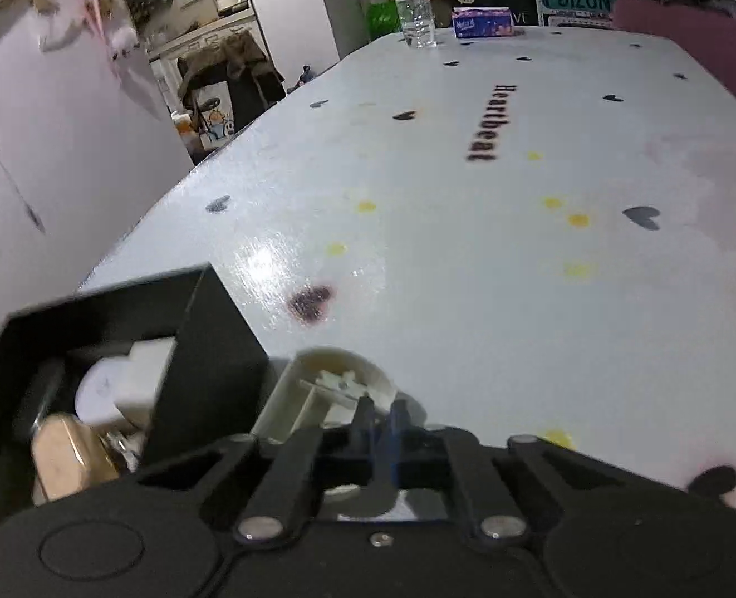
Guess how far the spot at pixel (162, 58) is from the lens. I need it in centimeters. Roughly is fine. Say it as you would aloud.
two hundred twenty-seven centimetres
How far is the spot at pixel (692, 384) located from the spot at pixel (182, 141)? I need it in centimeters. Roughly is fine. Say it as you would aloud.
one hundred forty-seven centimetres
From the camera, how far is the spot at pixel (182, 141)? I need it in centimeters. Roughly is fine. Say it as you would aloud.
one hundred twenty-four centimetres
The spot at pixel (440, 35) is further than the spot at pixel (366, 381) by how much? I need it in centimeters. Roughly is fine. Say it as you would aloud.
fifty-nine centimetres
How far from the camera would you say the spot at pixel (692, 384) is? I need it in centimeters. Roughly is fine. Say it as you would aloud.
fifteen centimetres
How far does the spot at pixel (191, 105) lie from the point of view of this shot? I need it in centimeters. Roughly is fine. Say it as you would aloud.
one hundred twenty-five centimetres
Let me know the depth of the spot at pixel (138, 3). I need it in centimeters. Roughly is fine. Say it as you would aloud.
two hundred twenty-nine centimetres
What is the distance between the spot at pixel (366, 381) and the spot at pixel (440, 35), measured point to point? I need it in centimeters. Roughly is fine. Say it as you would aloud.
eighty-six centimetres
